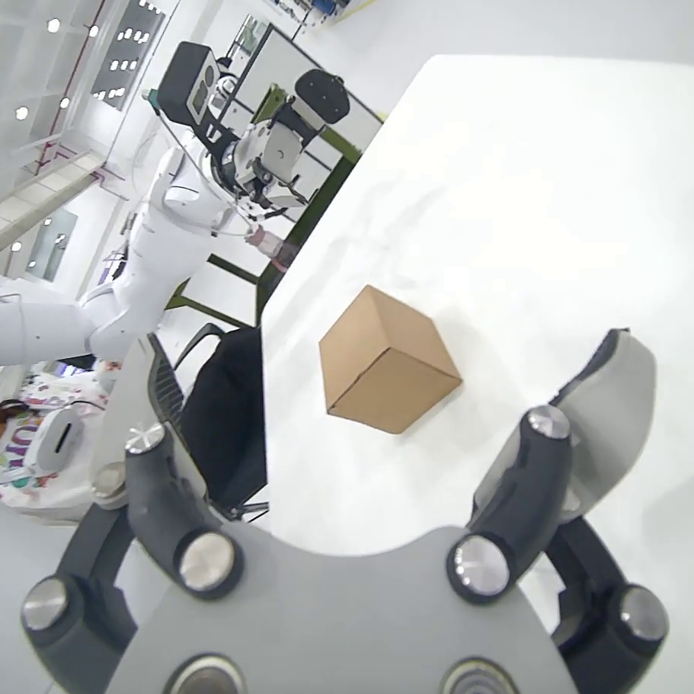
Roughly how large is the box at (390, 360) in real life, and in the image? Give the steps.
Real span: about 11.7 cm
Opposite edges: (343, 418), (427, 317)
Apparent span = sqrt((427 - 343)^2 + (418 - 317)^2) = 131 px
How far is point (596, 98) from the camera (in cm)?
28.5
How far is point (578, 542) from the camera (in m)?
0.077
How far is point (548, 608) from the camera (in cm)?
18.2
